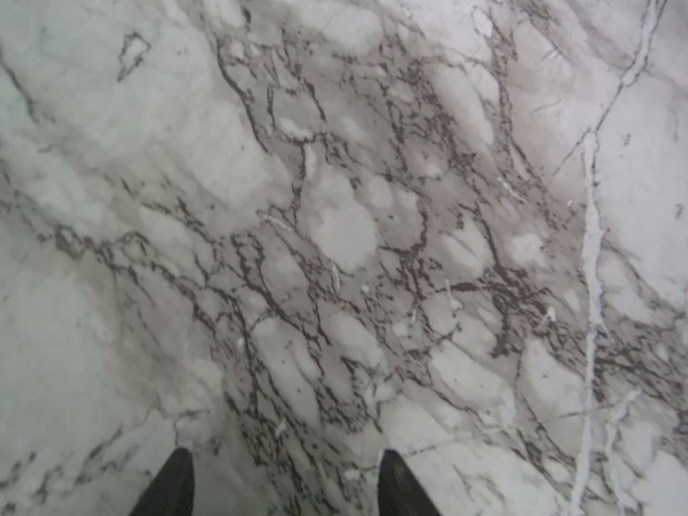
whats closer to the camera the spot at pixel column 554, row 311 or the marble table at column 17, row 201
The marble table at column 17, row 201.
whats closer to the camera the spot at pixel column 267, row 93 or the spot at pixel column 189, row 447
The spot at pixel column 189, row 447.
whats closer to the camera the spot at pixel column 443, row 165 or the spot at pixel column 16, row 108
The spot at pixel column 16, row 108.
whats closer to the camera the spot at pixel column 649, row 288 or the spot at pixel column 255, row 504
The spot at pixel column 255, row 504.
